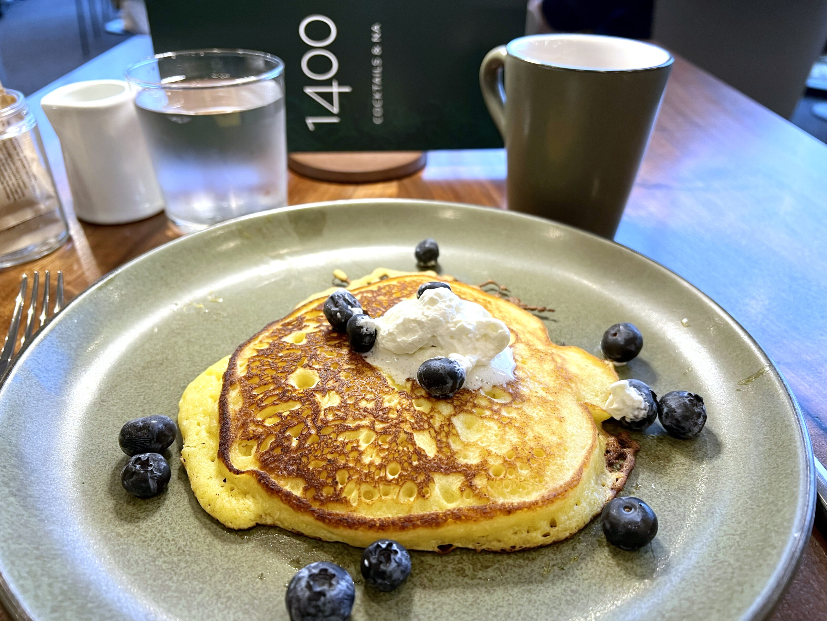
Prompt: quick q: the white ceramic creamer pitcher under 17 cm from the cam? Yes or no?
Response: No

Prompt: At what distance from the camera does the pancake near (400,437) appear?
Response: 26.3 cm

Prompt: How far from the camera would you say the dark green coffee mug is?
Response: 34.4 cm

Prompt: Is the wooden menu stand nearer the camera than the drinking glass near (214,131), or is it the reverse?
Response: The drinking glass

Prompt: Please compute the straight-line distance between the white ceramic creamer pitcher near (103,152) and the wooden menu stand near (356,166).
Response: 14.2 cm

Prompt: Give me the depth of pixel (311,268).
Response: 35.1 cm

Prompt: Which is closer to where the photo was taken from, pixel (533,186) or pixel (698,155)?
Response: Pixel (533,186)

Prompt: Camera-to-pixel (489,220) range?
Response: 36.6 cm

